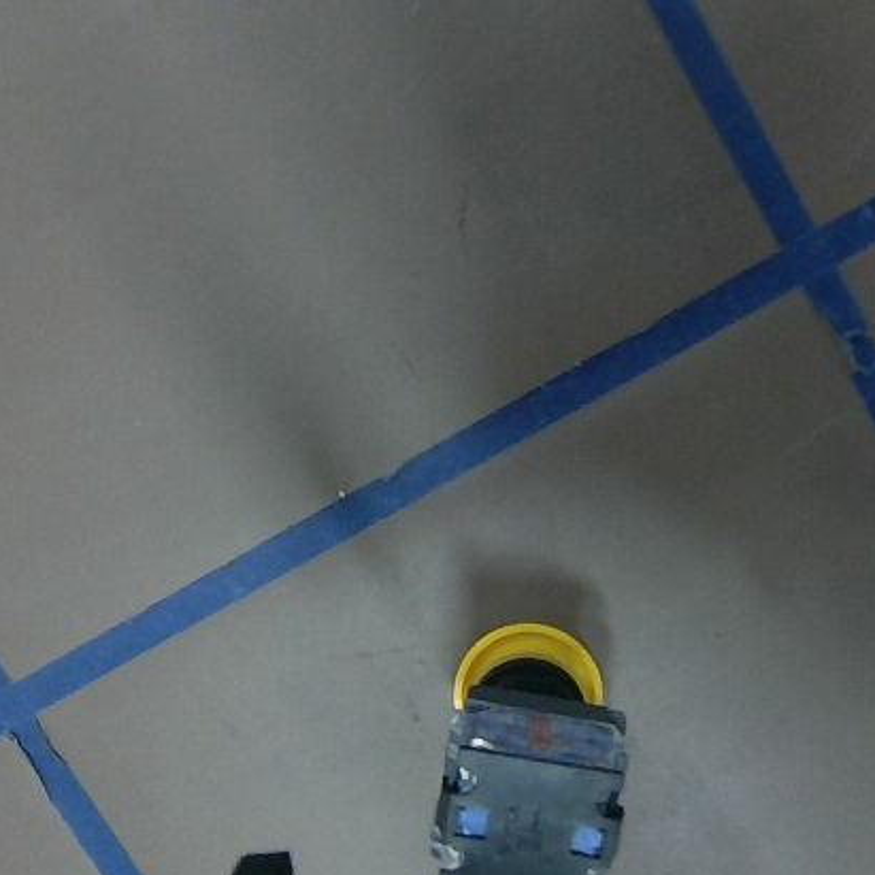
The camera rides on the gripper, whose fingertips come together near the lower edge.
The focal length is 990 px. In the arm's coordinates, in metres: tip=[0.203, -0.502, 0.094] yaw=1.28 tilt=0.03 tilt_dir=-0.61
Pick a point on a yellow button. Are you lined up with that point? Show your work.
Yellow button: pixel (529, 795)
Spot straight below the gripper: (578, 779)
Gap right in the image: about -0.010 m
Gap up in the image: about -0.003 m
Image right, in the arm's axes = (cos(yaw), sin(yaw)) = (cos(1.28), sin(1.28)) = (0.287, 0.958)
Image up, in the arm's axes = (-sin(yaw), cos(yaw)) = (-0.958, 0.287)
Move = gap right * image right + gap up * image up = -0.010 * (0.287, 0.958) + (-0.003) * (-0.958, 0.287) = (0.000, -0.010) m
Goal = tip + move = (0.203, -0.502) + (0.000, -0.010) = (0.203, -0.512) m
Length of the move = sqrt(0.000^2 + (-0.010)^2) = 0.010 m
Lined up (within 0.02 m)? 0.010 < 0.02, so yes
